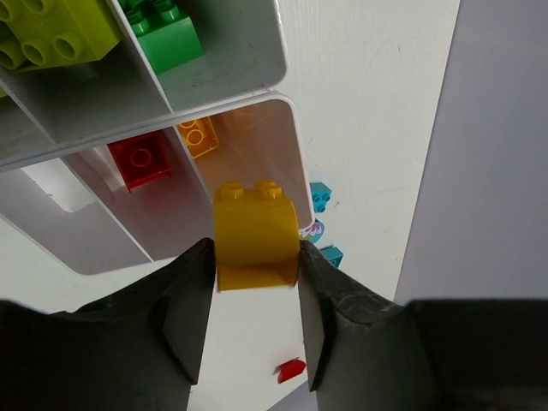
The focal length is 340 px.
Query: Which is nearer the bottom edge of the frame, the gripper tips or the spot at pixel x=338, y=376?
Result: the spot at pixel x=338, y=376
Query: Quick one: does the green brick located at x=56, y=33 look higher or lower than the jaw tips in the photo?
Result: higher
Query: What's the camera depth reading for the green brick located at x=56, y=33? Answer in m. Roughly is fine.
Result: 0.12
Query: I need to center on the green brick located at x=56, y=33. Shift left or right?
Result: left
